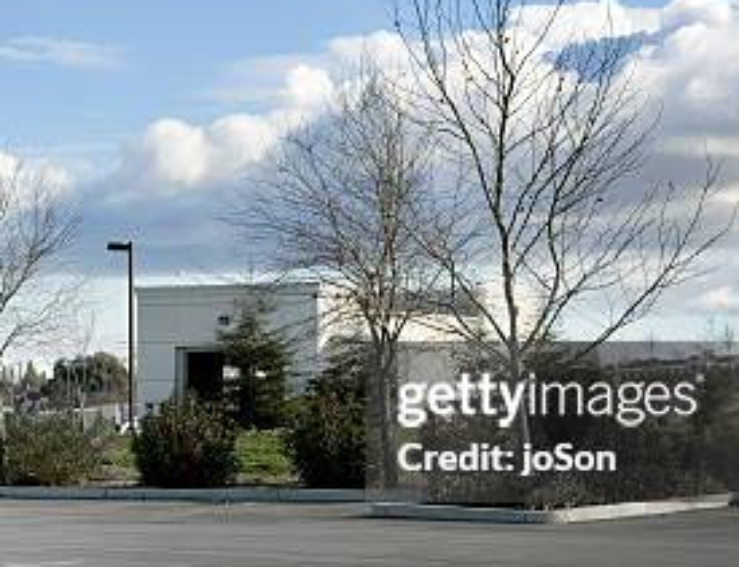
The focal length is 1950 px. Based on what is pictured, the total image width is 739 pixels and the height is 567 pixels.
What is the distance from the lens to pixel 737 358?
38.2 meters

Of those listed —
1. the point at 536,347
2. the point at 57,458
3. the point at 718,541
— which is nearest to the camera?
the point at 718,541

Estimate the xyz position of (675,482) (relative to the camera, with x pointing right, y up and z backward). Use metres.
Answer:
(5.62, -3.66, -36.74)

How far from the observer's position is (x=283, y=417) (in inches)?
1912

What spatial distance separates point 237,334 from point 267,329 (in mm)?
3322

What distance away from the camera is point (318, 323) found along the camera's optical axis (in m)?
54.7

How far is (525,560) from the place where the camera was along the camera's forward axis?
77.4 ft

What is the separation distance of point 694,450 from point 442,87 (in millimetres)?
8412

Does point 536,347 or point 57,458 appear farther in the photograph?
point 57,458

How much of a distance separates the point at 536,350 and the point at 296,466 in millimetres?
7095

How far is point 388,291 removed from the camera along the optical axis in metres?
40.2

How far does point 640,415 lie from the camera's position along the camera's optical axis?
3664 cm

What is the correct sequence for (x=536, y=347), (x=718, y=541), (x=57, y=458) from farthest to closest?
(x=57, y=458) > (x=536, y=347) > (x=718, y=541)

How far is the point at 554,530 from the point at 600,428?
262 inches

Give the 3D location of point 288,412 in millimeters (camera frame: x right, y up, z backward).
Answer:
(-1789, -2857, -43409)

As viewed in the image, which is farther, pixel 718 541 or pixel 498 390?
pixel 498 390

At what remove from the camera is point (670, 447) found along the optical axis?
36707 mm

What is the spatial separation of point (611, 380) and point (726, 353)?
9.68 ft

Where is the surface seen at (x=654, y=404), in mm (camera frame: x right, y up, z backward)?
(5278, -2241, -37004)

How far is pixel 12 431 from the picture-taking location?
44623 millimetres

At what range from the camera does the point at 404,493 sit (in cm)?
3787

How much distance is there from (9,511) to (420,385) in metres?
8.37
